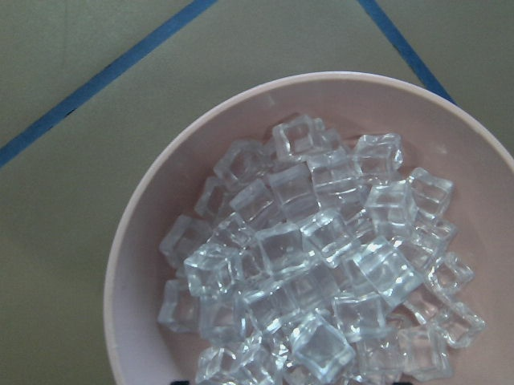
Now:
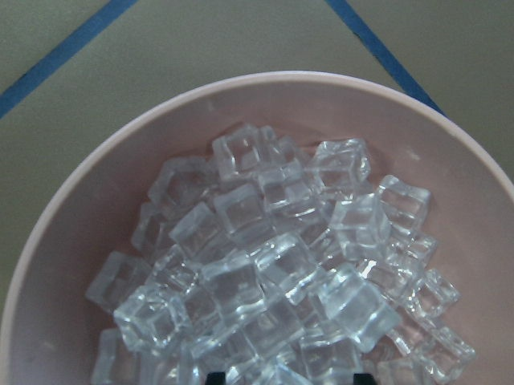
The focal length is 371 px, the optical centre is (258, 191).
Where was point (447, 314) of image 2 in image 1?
[462, 292]
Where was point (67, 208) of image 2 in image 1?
[164, 168]
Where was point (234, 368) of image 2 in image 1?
[277, 320]
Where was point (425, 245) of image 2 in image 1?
[446, 230]
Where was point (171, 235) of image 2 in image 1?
[231, 204]
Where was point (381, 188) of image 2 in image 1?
[411, 178]
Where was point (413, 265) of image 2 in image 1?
[434, 245]
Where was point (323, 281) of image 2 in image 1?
[357, 251]
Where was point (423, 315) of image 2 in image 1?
[441, 290]
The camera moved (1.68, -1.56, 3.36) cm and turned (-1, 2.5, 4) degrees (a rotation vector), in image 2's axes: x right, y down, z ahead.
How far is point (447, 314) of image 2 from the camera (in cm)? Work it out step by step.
Match in image 1: (462, 292)
Lens distortion: small
Corrected for the turn = (462, 292) rotated by (1, -2.5, -4) degrees = (447, 269)
Shift in y = 269 - 314 = -45 px
Pixels from centre = 269 - 191 = 78 px
Depth = (focal length * move down - pixels from centre * move ahead) / shift = (371 * (-1.56) - 78 * 3.36) / (-45) = (-578.76 - 262.08) / (-45) = -840.84 / (-45) = 18.7 cm
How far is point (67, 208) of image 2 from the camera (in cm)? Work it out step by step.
Match in image 1: (164, 168)
Lens distortion: small
Corrected for the turn = (164, 168) rotated by (1, -2.5, -4) degrees = (145, 168)
Shift in x = 145 - 67 = 78 px
Pixels from centre = 145 - 258 = -113 px
Depth = (focal length * move right - pixels from centre * move ahead) / shift = (371 * 1.68 - (-113) * 3.36) / 78 = (623.28 - (-379.68)) / 78 = 1002.96 / 78 = 12.9 cm
